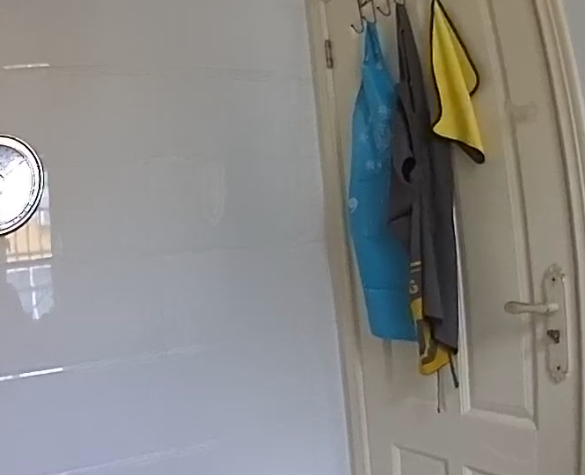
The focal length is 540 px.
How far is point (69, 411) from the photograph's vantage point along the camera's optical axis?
1358mm

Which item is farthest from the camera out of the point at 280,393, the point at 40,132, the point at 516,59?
the point at 280,393

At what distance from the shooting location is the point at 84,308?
55.46 inches

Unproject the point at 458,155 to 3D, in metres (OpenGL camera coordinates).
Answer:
(0.389, 0.204, -1.267)

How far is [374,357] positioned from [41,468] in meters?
1.02

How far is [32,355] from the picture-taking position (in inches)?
52.43

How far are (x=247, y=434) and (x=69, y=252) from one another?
75.1 cm

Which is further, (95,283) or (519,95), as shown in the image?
(95,283)

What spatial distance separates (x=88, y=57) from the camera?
1.47 meters

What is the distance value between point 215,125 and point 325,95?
359 mm

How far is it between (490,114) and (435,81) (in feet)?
0.50

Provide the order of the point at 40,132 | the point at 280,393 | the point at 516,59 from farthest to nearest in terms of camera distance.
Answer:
the point at 280,393
the point at 40,132
the point at 516,59

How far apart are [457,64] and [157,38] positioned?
0.89m

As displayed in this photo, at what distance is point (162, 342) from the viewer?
4.915ft

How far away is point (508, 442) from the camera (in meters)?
1.16

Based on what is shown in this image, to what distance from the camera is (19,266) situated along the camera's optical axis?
1.34 m

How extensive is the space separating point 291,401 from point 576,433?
0.91 m

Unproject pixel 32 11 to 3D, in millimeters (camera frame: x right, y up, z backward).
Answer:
(-757, 685, -1394)

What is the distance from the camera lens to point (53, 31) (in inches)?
55.94

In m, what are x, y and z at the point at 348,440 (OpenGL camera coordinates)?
(0.183, -0.668, -1.737)

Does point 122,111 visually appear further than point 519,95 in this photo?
Yes

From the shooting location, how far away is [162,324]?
59.19 inches

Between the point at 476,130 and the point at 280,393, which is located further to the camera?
the point at 280,393
